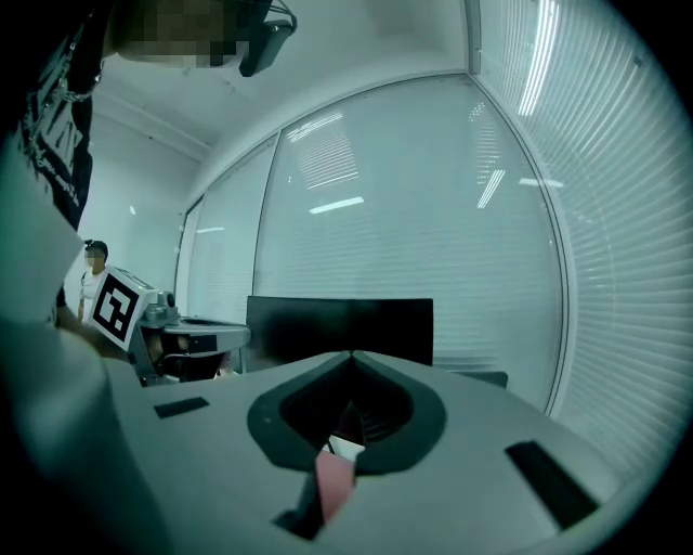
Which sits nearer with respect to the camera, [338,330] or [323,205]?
[338,330]

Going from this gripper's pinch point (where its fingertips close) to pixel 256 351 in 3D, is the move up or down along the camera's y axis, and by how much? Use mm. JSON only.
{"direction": "down", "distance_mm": 221}

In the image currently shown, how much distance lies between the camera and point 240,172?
3.563ft

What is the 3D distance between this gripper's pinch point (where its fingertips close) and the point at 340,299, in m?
0.274

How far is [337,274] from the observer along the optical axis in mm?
587

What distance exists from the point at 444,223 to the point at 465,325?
309mm

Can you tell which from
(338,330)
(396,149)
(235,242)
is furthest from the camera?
(235,242)

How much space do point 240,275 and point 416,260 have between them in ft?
3.004

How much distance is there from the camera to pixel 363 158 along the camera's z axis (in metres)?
0.605

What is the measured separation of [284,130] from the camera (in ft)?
3.005

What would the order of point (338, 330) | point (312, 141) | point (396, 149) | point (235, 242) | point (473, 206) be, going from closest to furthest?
1. point (338, 330)
2. point (473, 206)
3. point (396, 149)
4. point (312, 141)
5. point (235, 242)

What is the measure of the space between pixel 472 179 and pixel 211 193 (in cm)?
219.1

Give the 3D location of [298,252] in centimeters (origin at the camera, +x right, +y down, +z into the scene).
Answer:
(-22.1, -9.5, 68.3)

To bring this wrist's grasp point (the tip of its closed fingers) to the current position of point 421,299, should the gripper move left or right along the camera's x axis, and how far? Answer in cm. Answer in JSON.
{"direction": "right", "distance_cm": 14.5}

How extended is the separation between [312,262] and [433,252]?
1.450 feet

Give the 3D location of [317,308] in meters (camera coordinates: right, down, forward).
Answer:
(-0.081, 0.087, 0.404)

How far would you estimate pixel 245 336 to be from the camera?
164 millimetres

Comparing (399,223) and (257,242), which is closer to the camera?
(399,223)

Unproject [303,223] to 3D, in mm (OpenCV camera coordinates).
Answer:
(-203, -222, 691)

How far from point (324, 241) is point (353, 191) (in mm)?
229

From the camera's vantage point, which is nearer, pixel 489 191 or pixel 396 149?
pixel 489 191

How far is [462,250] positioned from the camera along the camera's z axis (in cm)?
42.3

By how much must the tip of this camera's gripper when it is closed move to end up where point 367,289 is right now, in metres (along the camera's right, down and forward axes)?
(0.066, 0.000, 0.427)

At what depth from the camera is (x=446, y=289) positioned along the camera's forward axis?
1.418 ft

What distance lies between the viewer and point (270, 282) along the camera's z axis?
739 mm

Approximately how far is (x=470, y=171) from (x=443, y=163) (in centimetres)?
9.9

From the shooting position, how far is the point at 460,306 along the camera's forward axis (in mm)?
411
